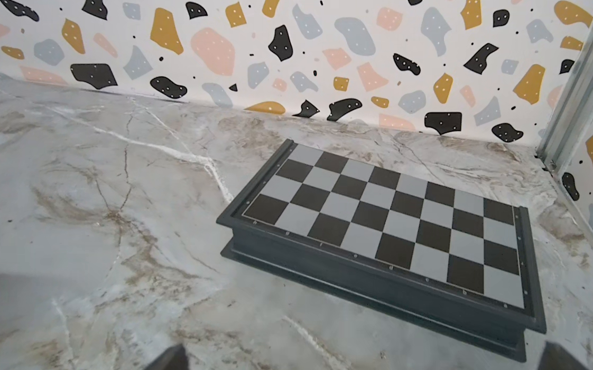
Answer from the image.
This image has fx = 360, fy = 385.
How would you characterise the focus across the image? The middle of the image is reasonably clear, while the dark shapes at the bottom edge are blurred.
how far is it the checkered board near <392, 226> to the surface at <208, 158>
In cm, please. 22.3cm
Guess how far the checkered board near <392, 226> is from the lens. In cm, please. 28.8cm
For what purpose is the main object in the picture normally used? It is normally used for playing board games such as chess or draughts.
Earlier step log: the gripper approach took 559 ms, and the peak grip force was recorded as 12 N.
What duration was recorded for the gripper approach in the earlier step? The gripper approach was recorded as taking 559 ms.
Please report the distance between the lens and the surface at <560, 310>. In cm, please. 26.6cm
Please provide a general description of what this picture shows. The picture shows a dark grey box-like game board with a checkered top resting on a marble-patterned surface, in front of a white backdrop with multicoloured irregular shapes.
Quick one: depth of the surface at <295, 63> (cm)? 48.6cm
